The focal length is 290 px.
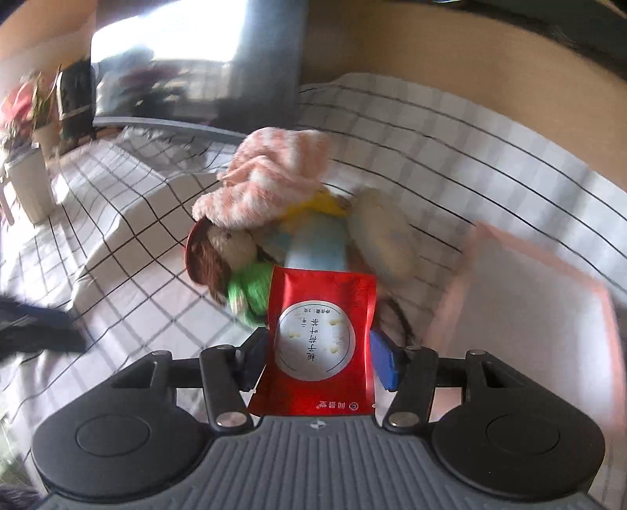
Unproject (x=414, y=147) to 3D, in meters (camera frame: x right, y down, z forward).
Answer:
(0.124, -0.157, 0.336)

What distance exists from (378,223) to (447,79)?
23.1cm

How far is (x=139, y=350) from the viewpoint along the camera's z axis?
22.3 cm

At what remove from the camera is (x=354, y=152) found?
36.5 cm

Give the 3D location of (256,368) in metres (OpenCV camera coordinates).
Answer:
(-0.023, 0.037, 0.103)

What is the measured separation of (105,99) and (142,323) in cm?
60.0

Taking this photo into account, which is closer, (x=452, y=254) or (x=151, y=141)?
(x=452, y=254)

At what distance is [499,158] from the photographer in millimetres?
289

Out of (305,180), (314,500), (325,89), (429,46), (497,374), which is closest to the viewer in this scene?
(314,500)

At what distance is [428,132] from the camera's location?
32.8 centimetres

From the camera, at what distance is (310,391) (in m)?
0.12

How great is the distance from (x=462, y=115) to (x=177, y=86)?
1.392ft

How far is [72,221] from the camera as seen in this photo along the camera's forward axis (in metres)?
0.33

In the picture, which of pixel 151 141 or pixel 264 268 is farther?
pixel 151 141

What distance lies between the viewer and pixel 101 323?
23.6cm

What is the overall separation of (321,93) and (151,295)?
35.8 centimetres

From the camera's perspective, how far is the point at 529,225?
11.36 inches

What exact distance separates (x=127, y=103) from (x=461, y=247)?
654 millimetres

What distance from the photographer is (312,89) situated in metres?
0.39

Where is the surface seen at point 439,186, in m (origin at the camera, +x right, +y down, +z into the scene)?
(0.154, -0.104, 0.333)

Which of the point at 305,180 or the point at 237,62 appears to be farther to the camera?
the point at 237,62

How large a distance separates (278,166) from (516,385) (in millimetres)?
204

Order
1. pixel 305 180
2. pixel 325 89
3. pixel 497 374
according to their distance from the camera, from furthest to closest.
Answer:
pixel 325 89
pixel 305 180
pixel 497 374
